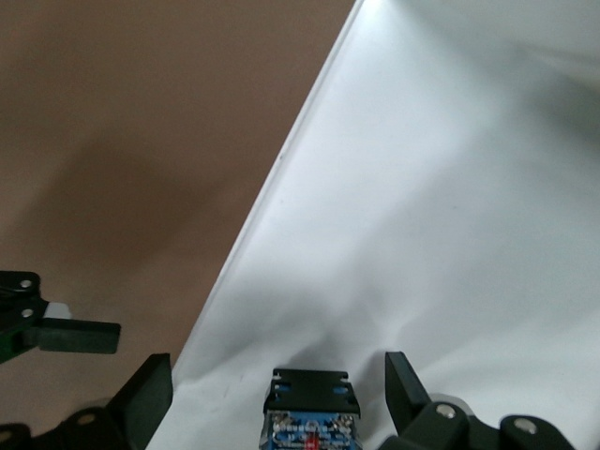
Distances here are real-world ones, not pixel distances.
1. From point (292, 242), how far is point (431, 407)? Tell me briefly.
It comes to 8.8 cm.
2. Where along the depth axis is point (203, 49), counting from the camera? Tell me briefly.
The camera is 32.7 cm from point (203, 49).
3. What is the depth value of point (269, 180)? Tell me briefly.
Around 16.4 cm.
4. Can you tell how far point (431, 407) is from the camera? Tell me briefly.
Maybe 10.6 cm.
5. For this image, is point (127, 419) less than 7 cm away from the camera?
nope
